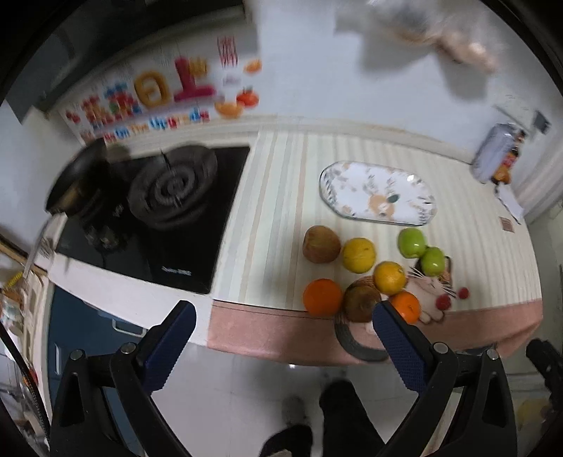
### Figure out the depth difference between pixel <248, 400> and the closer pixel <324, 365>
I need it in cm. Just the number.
56.4

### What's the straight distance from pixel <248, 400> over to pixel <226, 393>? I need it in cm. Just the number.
12.7

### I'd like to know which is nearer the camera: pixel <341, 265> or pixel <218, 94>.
pixel <341, 265>

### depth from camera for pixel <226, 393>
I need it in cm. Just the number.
91.5

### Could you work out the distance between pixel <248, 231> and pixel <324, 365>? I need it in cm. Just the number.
30.0

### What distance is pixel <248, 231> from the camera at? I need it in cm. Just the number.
43.7

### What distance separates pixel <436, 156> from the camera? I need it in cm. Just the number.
52.3

